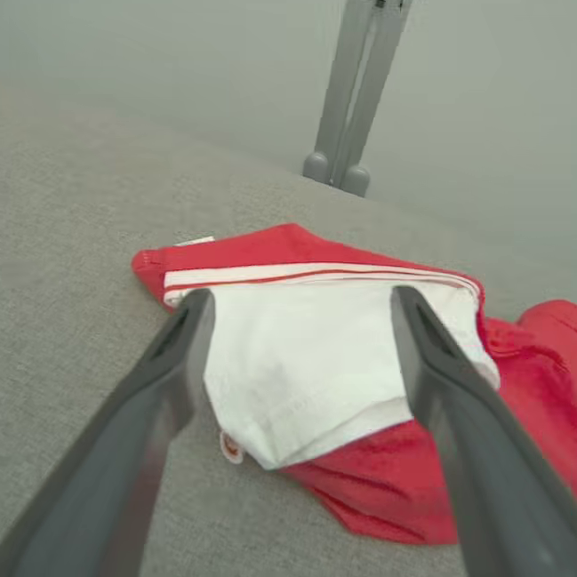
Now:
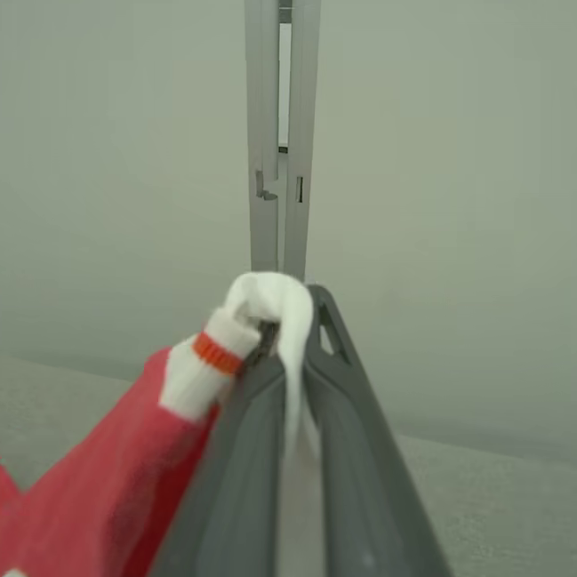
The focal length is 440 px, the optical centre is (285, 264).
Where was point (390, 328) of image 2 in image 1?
[451, 160]
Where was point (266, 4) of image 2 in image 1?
out of view
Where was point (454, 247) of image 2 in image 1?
[542, 84]
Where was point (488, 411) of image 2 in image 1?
[517, 256]
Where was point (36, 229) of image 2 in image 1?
[114, 0]
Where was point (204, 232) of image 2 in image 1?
[291, 27]
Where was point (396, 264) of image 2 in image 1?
[478, 93]
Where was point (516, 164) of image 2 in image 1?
out of view
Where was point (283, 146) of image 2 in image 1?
out of view
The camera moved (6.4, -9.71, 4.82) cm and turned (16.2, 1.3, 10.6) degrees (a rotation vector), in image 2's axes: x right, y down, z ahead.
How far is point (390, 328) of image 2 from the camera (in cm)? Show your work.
Match in image 1: (451, 160)
Lens distortion: small
Without the rotation = (451, 160) rotated by (-16.2, -1.3, -10.6) degrees = (424, 259)
Disparity in y = 259 - 328 = -69 px
Pixels from centre = 259 - 264 = -5 px
Depth = (focal length * move down - pixels from centre * move ahead) / disparity = (440 * (-9.71) - (-5) * 4.82) / (-69) = (-4272.4 - (-24.1)) / (-69) = -4248.3 / (-69) = 61.6 cm
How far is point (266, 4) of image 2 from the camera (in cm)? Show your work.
Match in image 1: out of view, so can't triangulate
Depth ≈ 49.0 cm
